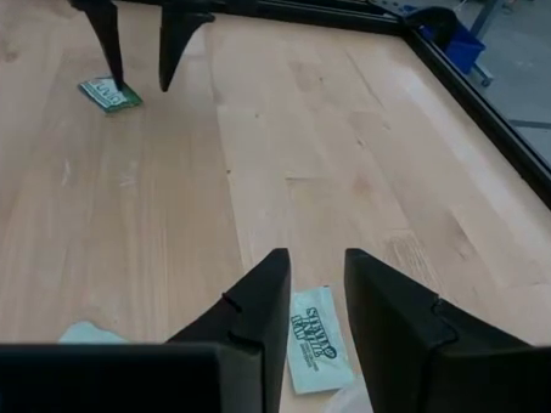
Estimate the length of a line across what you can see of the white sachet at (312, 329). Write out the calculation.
Actual span: about 5.9 cm
Endpoints: (305, 290), (325, 390)
Span in the image = sqrt((325 - 305)^2 + (390 - 290)^2) = 102 px
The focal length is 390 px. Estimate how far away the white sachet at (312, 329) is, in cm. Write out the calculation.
Depth = focal length * actual span / span in the image = 390 * 5.9 / 102 = 22.6 cm
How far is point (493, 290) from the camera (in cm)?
28.9
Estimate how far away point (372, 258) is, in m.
0.099
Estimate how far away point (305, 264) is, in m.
0.269
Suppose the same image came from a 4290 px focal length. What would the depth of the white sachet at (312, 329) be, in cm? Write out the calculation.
Depth = focal length * actual span / span in the image = 4290 * 5.9 / 102 = 248.1 cm
